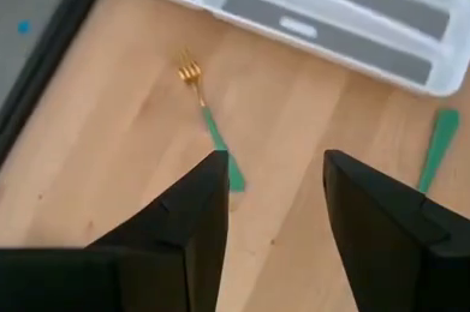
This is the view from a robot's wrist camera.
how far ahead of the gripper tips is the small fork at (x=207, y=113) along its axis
Around 289 millimeters
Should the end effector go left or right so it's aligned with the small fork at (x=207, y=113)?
Left
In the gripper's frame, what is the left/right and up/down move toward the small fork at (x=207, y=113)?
45 millimeters to the left and 95 millimeters down
